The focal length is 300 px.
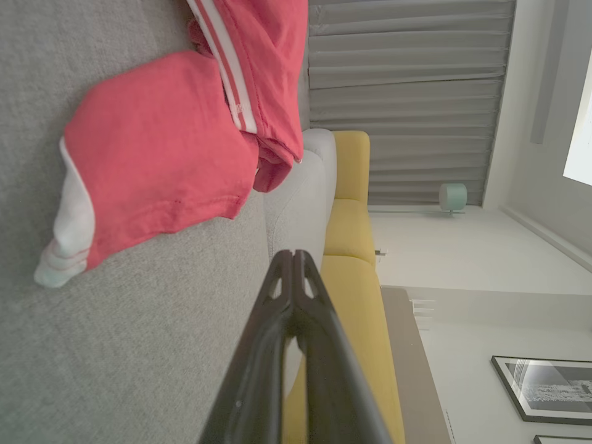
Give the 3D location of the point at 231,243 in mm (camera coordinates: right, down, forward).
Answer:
(-56, 19, 263)

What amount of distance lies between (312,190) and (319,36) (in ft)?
9.475

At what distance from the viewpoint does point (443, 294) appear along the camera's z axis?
200.2cm

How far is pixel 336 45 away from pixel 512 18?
1763 mm

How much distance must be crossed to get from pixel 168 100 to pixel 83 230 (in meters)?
0.078

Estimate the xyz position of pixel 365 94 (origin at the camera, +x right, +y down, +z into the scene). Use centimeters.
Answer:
(78.0, -142.7, 342.7)

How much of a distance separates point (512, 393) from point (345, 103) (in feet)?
9.998

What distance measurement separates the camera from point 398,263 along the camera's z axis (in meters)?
2.363

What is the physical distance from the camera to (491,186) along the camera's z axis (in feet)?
11.531

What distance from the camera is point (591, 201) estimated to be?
2.332 metres

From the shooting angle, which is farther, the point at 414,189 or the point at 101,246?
the point at 414,189

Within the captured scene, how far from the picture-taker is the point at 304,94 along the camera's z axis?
124.73 inches

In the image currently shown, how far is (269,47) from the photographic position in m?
0.189

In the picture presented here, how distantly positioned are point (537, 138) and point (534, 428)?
2789 mm

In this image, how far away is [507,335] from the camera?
193.4 centimetres

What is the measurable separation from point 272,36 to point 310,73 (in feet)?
11.622

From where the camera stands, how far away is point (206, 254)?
0.216 m

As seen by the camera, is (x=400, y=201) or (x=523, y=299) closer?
(x=523, y=299)

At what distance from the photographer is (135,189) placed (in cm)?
12.0

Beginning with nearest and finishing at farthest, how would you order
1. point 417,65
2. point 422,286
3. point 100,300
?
point 100,300 → point 422,286 → point 417,65

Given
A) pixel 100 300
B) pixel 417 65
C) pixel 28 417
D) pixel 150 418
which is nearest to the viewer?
pixel 28 417

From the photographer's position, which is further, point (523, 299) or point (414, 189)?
point (414, 189)

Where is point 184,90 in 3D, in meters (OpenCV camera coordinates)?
(-0.058, -0.068, 0.156)
